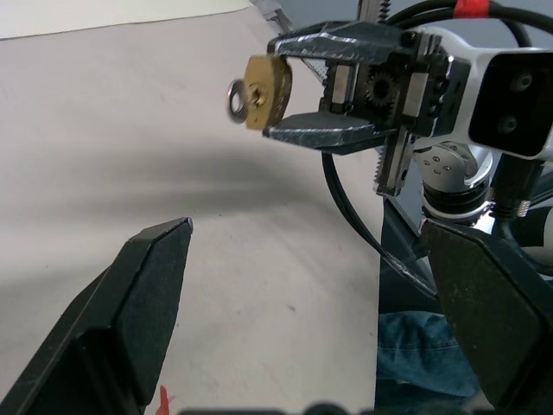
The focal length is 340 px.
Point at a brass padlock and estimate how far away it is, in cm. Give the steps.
Location: (263, 91)
Edge pixels: (247, 126), (272, 57)
Apparent span = √((272 - 247)² + (126 - 57)²) = 73 px
Real span ≈ 2.8 cm
Depth = focal length · real span / apparent span = 340 · 2.8 / 73 = 13.0 cm
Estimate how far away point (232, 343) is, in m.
0.211
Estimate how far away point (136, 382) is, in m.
0.066
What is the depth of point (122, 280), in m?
0.066
